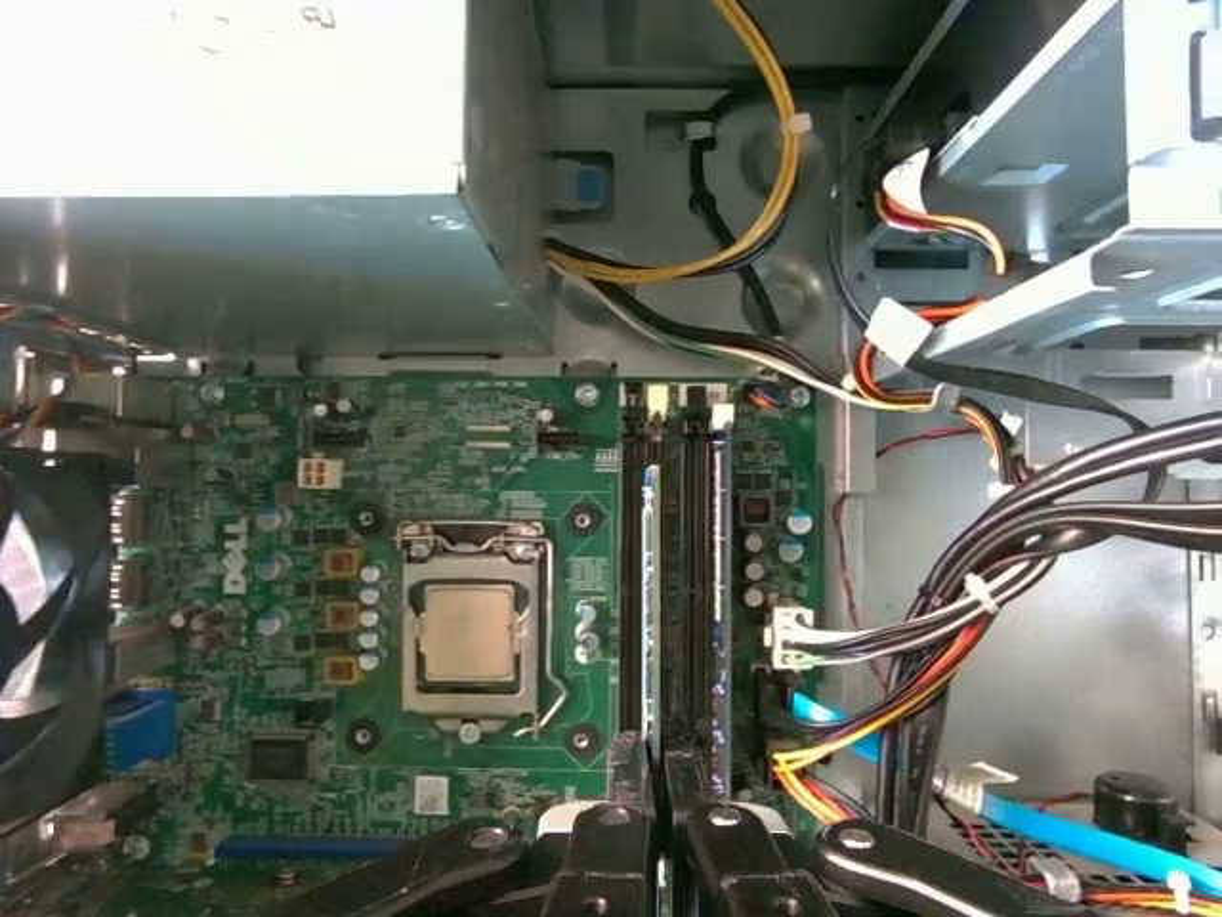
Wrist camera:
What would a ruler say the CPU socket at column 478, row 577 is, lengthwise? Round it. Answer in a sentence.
The real-world length of the CPU socket at column 478, row 577 comes to approximately 7 cm.
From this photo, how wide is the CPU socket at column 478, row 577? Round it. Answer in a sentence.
The physical width of the CPU socket at column 478, row 577 comes out to 5 cm.
